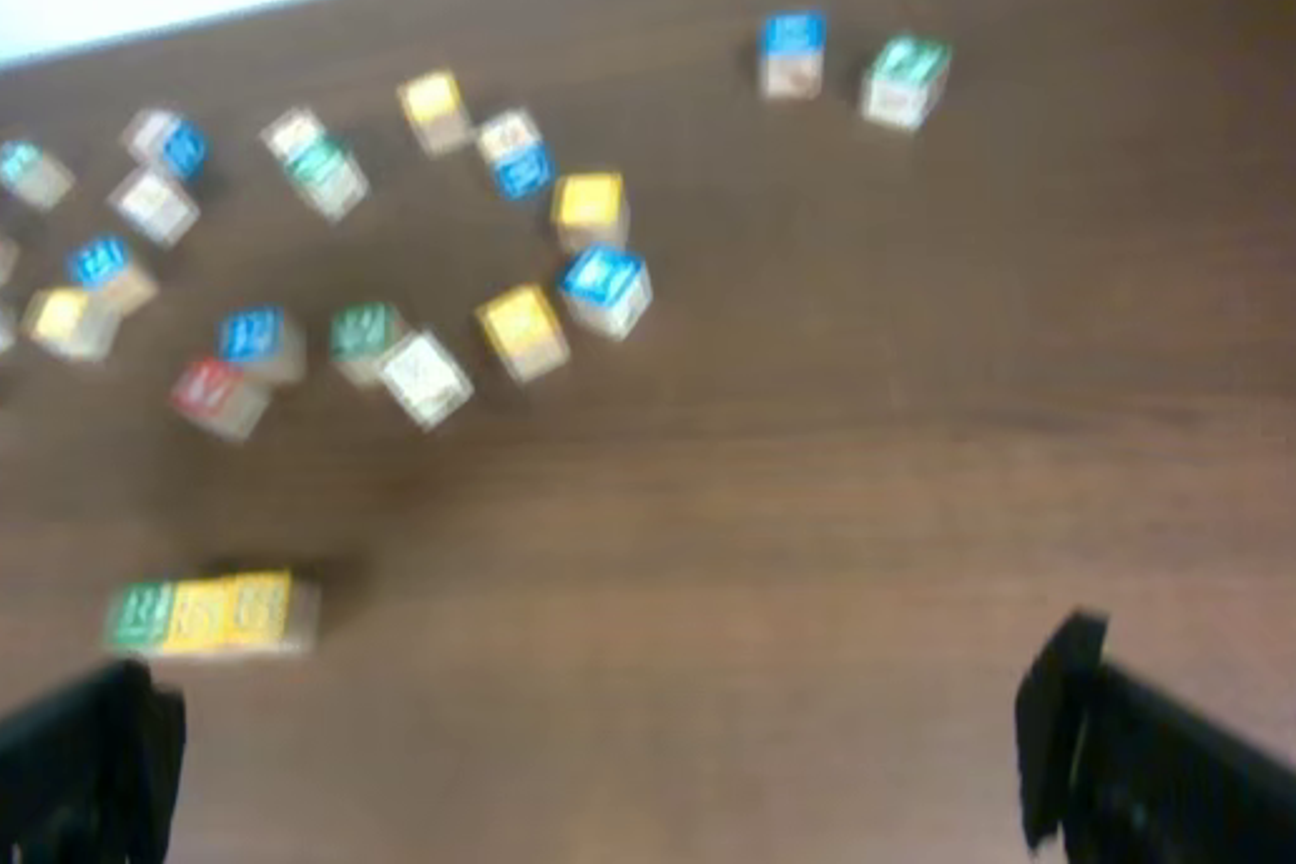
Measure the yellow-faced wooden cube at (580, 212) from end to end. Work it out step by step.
Physical size ≈ 3.7 cm
Endpoints: (553, 216), (623, 206)
Apparent size = √((623 − 553)² + (216 − 206)²) = 71 px
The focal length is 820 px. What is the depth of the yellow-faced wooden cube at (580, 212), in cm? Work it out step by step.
Depth = focal length × physical size / apparent size = 820 × 3.7 / 71 = 42.7 cm
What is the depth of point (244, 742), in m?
0.378
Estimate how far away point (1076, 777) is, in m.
0.082
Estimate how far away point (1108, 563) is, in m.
0.329
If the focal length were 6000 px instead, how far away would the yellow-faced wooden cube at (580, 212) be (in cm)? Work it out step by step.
Depth = focal length × physical size / apparent size = 6000 × 3.7 / 71 = 312.7 cm
